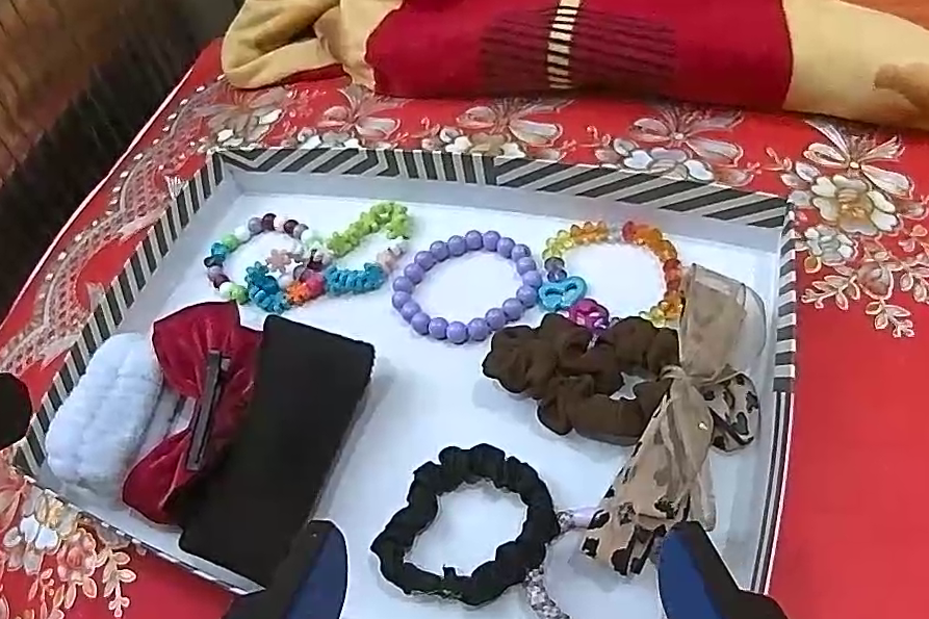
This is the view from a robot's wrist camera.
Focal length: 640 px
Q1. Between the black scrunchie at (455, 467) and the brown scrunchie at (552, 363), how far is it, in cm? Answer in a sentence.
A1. The distance of the brown scrunchie at (552, 363) from the black scrunchie at (455, 467) is about 5.5 centimeters.

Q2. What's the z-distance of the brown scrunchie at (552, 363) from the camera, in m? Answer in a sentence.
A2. The estimated depth of the brown scrunchie at (552, 363) from the camera is 0.249 meters.

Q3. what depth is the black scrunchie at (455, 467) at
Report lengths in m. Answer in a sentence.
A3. The range from the camera to the black scrunchie at (455, 467) is 0.247 meters.

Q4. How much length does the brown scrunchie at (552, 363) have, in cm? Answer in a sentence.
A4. The estimate for the length of the brown scrunchie at (552, 363) is 7.5 centimeters.

